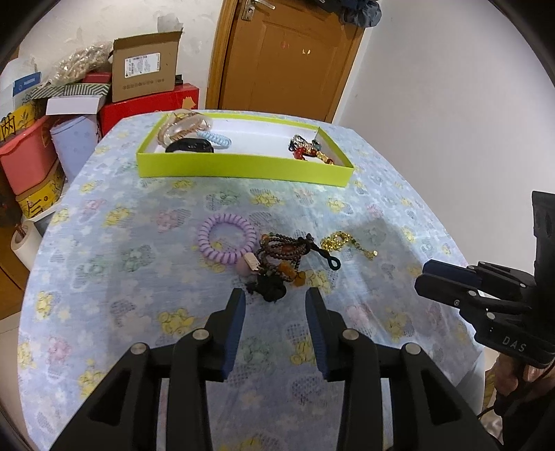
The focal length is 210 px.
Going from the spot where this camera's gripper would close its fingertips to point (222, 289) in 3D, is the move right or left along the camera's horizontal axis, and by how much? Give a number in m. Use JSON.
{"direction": "left", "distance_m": 0.039}

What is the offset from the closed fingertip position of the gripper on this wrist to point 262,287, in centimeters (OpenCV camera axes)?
(-0.8, -0.1, 1.5)

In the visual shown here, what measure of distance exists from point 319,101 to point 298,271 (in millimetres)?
1361

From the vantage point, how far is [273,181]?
258 mm

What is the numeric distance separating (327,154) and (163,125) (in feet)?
0.86

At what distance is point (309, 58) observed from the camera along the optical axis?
2.797 ft

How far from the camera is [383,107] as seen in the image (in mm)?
1046

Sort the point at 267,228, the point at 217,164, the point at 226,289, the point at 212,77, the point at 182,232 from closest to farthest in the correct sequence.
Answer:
the point at 226,289
the point at 182,232
the point at 267,228
the point at 217,164
the point at 212,77

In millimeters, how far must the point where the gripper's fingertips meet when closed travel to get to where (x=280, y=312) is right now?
29

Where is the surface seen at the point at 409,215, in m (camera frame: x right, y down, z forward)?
(0.214, -0.036, 0.288)

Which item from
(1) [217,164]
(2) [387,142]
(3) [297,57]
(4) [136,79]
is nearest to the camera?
(1) [217,164]

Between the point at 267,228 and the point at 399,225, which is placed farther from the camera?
the point at 399,225

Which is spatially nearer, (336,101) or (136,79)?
(136,79)

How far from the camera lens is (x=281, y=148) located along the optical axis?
31.9 centimetres

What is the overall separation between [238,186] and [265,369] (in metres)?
0.19

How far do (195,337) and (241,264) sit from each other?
89 mm

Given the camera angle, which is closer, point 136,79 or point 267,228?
point 267,228

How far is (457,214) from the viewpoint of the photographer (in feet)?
2.90

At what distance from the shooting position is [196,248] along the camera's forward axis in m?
0.17

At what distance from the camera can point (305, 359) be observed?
13.0cm

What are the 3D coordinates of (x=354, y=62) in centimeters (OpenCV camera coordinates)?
(53.7, -117.8, 98.8)

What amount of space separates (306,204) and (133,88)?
0.76 metres

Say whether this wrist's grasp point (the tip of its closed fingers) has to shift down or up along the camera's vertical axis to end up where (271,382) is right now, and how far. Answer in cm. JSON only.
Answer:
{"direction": "down", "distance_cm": 5.9}

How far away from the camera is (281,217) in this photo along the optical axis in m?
0.22

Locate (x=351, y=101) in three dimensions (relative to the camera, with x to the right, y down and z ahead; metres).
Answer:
(0.550, -0.978, 1.223)

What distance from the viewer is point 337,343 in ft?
0.24

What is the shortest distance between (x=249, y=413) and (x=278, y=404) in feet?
0.07
